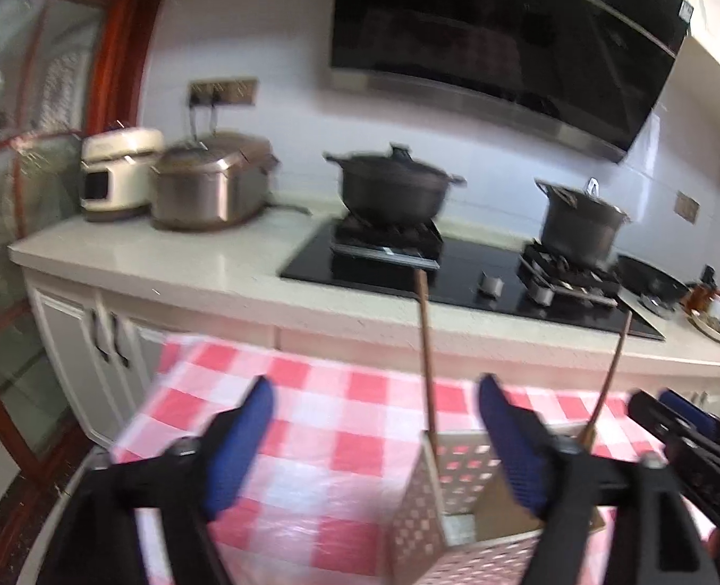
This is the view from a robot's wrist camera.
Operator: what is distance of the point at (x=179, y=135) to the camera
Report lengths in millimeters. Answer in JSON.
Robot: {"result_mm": 901}
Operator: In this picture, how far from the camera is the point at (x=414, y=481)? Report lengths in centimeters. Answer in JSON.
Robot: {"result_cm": 19.1}
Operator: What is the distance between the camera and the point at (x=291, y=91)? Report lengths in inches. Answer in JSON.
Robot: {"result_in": 32.8}
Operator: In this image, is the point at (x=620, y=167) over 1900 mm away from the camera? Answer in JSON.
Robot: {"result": false}
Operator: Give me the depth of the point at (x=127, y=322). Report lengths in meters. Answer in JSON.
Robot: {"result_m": 0.509}
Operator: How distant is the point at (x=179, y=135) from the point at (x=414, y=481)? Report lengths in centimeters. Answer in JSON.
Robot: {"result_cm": 117.0}
